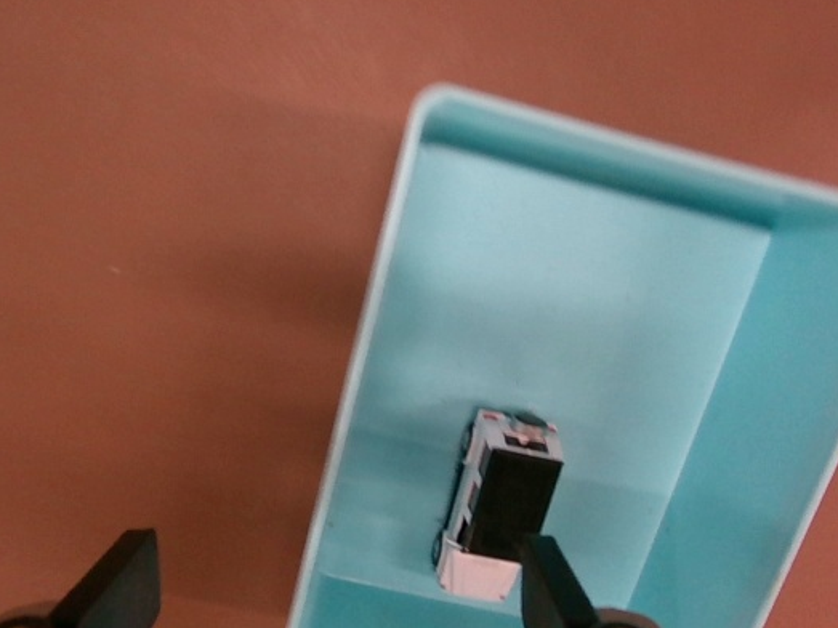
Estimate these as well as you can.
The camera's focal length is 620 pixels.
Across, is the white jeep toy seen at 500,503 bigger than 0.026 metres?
Yes.

